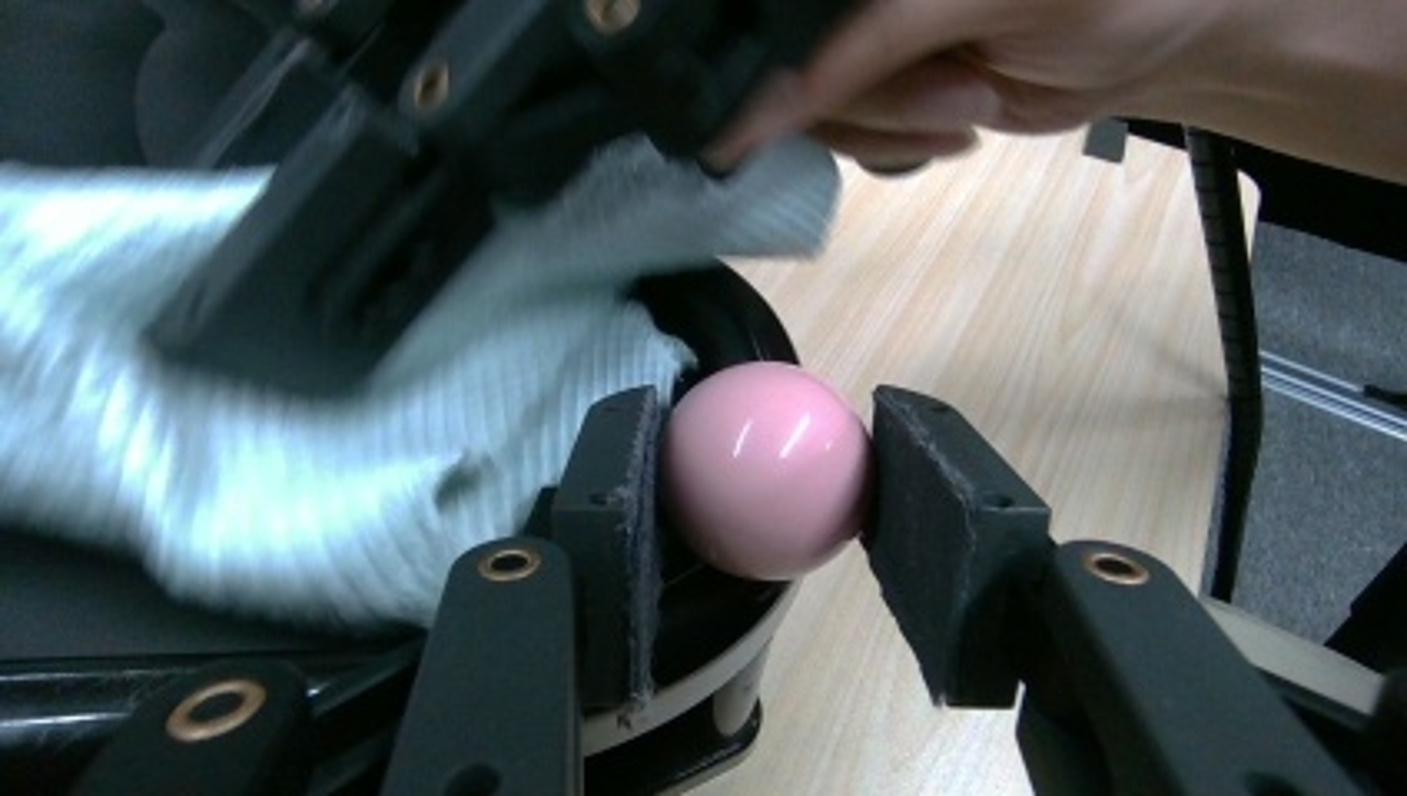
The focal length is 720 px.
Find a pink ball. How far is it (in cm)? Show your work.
Location: (764, 465)
Edge pixels: (766, 363), (766, 578)
Size in pixels = 578 - 363 = 215 px
True size ~ 2.8 cm
Distance from the camera = focal length * true size / size in pixels = 720 * 2.8 / 215 = 9.4 cm
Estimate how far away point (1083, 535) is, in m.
0.258
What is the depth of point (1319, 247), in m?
1.477
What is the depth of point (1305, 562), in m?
1.016
